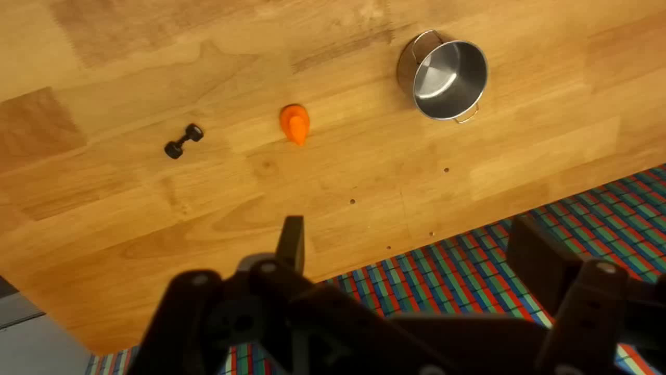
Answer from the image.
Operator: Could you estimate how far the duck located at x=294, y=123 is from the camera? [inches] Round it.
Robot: approx. 19 in
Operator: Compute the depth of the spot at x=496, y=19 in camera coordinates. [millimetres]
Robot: approx. 495 mm
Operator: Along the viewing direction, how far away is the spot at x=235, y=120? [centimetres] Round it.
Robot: approx. 50 cm
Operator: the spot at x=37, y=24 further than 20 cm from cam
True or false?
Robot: true
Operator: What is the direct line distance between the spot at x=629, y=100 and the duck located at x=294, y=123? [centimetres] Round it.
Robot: approx. 54 cm
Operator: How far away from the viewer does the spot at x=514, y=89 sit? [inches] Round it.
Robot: approx. 22 in
